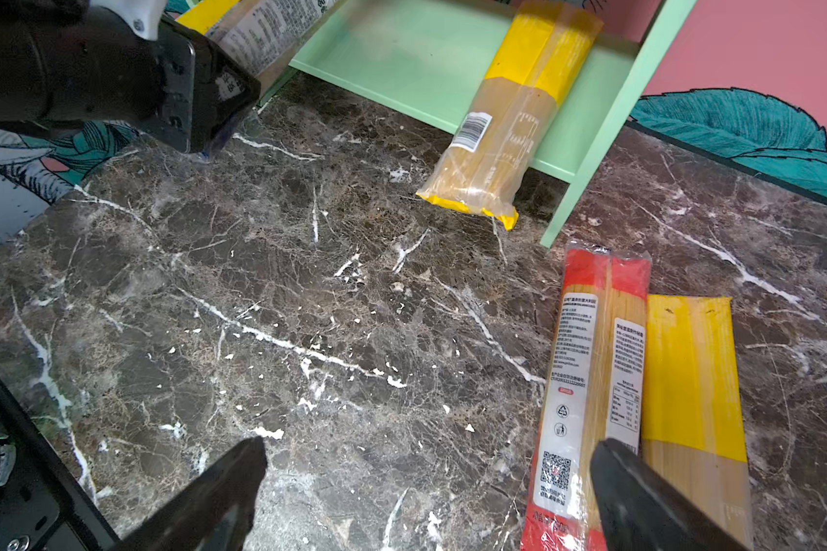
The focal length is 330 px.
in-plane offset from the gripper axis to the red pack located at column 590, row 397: Right 0.152 m and down 0.145 m.
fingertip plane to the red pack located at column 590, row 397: 0.155 m.
